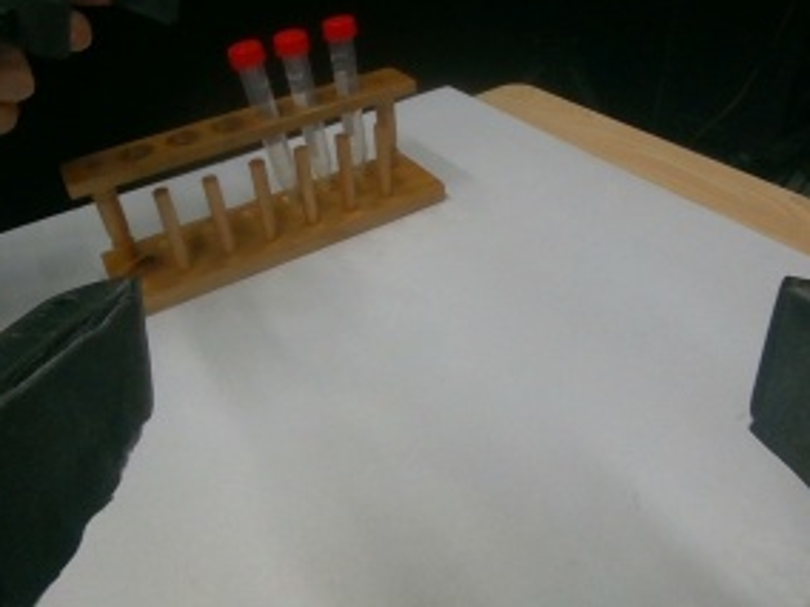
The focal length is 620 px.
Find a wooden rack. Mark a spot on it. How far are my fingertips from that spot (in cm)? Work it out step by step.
Where the fingertips would meet: at (436, 300), depth ≈ 11.2 cm
Wooden rack: at (212, 249), depth ≈ 41.6 cm
Ahead = object depth − fingertip depth = 41.6 − 11.2 = 30.4 cm
Right of the fingertips ≈ -12.6 cm
Down from the fingertips ≈ -1.6 cm
Total distance = √(ahead² + right² + down²) = √(30.4² + (-12.6)² + (-1.6)²) = 32.9 cm
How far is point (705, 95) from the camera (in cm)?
141.7
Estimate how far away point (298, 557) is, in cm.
25.8
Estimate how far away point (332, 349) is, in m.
0.353
